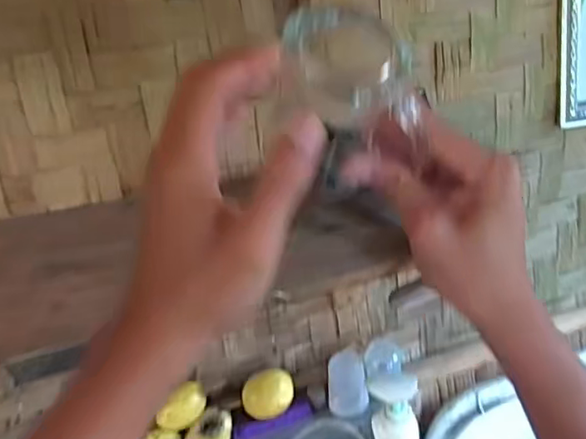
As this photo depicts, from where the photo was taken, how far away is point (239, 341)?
2.561ft

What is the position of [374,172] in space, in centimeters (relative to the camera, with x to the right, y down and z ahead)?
(4.6, -2.6, 30.1)

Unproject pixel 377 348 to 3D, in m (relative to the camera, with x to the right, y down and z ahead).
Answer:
(0.124, 0.176, 0.792)

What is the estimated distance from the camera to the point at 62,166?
2.134 ft

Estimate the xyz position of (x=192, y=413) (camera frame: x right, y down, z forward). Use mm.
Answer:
(-108, 227, 759)

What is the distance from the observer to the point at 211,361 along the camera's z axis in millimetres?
780

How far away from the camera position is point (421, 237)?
29.1 cm

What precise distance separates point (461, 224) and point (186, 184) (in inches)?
5.55

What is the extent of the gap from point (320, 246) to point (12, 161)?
329mm

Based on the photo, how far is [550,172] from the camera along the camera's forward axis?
76.5 centimetres

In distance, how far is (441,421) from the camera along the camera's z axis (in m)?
0.82

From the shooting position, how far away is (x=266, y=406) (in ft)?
2.51

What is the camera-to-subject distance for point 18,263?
0.58 meters

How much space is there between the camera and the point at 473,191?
28.5 centimetres
